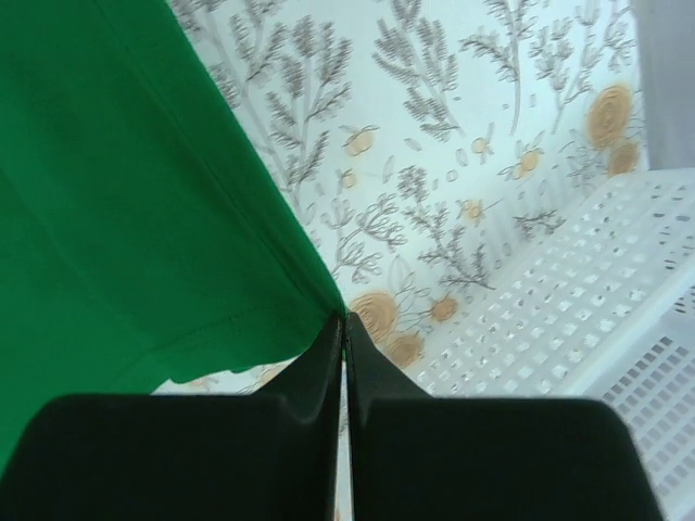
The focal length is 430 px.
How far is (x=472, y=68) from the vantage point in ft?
0.72

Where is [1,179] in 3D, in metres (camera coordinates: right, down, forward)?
(-0.122, -0.030, 0.149)

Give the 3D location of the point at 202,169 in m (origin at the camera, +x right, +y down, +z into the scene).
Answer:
(-0.050, -0.033, 0.147)

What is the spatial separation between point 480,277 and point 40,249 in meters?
0.24

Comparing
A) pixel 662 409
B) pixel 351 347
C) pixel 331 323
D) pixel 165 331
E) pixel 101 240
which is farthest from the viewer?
pixel 662 409

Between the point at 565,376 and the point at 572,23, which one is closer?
the point at 565,376

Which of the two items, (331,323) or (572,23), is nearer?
(331,323)

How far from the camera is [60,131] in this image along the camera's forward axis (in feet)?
0.47

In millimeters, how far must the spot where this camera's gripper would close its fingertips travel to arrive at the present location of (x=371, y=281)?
102

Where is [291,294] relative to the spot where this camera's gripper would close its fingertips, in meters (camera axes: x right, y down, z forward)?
(-0.021, -0.007, 0.022)

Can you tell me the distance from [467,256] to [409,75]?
0.388 feet

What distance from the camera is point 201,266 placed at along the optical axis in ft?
0.54

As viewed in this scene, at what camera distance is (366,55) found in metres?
0.20

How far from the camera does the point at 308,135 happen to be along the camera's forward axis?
0.653ft

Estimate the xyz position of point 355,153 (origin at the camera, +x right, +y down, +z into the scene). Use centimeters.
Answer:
(0.4, -5.6, 21.2)

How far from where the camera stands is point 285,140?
196 mm

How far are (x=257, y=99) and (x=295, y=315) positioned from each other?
3.71 inches

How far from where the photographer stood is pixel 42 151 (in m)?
0.15

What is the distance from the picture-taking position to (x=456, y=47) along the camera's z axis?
21.1 centimetres

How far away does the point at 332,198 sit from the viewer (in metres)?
0.22

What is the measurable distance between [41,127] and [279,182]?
9.4 cm

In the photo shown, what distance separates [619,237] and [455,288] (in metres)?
0.10

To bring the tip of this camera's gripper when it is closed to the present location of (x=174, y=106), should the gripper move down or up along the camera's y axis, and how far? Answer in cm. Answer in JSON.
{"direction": "up", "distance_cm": 7.1}

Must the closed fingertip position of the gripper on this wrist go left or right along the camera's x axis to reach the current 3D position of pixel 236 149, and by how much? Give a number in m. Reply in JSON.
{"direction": "left", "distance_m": 0.036}

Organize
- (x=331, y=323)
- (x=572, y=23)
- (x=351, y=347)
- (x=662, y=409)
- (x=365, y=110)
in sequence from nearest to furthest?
(x=351, y=347) < (x=331, y=323) < (x=365, y=110) < (x=572, y=23) < (x=662, y=409)

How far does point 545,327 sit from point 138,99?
0.708ft

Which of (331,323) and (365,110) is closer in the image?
(331,323)
